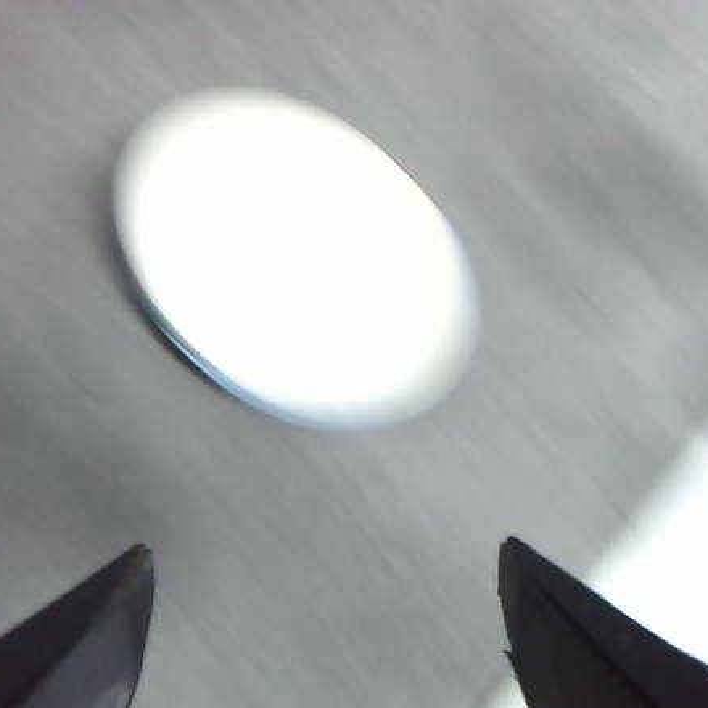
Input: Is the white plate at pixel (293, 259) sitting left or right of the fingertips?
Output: Left.
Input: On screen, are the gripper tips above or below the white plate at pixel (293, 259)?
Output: Below.
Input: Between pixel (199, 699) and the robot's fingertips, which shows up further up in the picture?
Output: The robot's fingertips.
